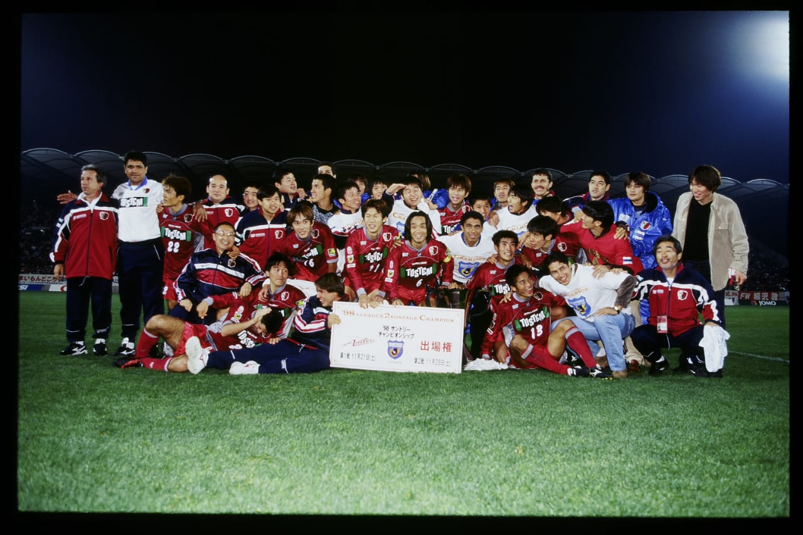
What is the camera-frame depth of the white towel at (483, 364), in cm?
415.2
